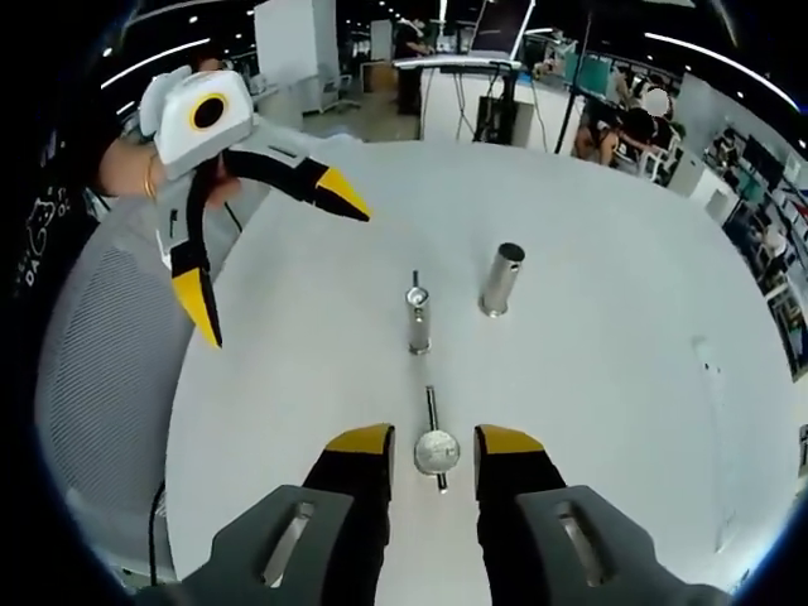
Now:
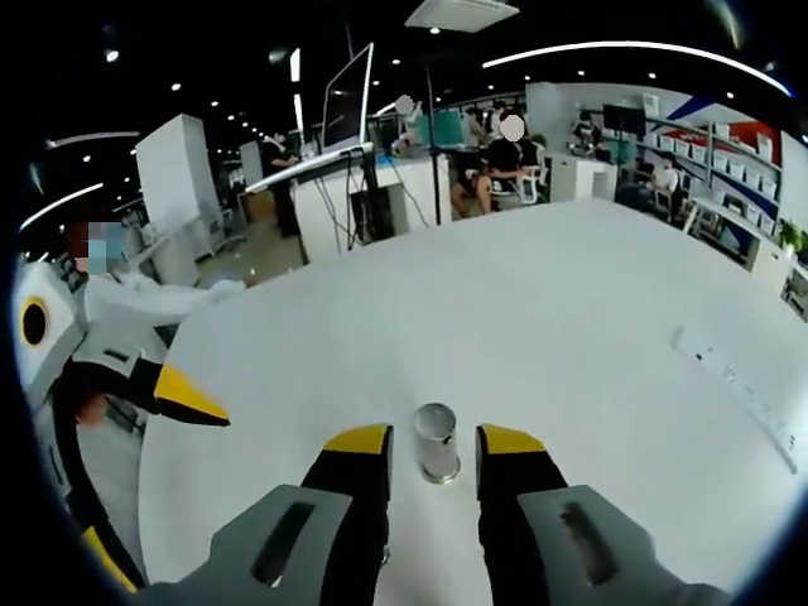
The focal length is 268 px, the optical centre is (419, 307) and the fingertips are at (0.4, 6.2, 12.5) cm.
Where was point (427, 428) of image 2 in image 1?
[501, 257]
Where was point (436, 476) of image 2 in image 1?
[489, 309]
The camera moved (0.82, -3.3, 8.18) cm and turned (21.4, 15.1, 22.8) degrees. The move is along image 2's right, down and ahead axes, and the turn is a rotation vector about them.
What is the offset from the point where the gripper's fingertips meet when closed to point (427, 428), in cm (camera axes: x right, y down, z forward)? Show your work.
In image 1: (501, 257)
Lens distortion: too large to triangulate
Depth: about 10.5 cm
Right of the camera: about 0.3 cm
Down from the camera: about 5.1 cm
Offset = (right, down, depth) - fingertips = (0.3, 5.1, 10.5) - (0.4, 6.2, 12.5) = (-0.1, -1.1, -2.0) cm
If I closed now, would that point be between the fingertips? maybe
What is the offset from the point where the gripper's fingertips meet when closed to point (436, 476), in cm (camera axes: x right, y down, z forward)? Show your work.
In image 1: (489, 309)
Lens distortion: too large to triangulate
Depth: about 13.5 cm
Right of the camera: about 1.0 cm
Down from the camera: about 9.9 cm
Offset = (right, down, depth) - fingertips = (1.0, 9.9, 13.5) - (0.4, 6.2, 12.5) = (0.6, 3.7, 1.0) cm
If I closed now, would that point be between the fingertips? no
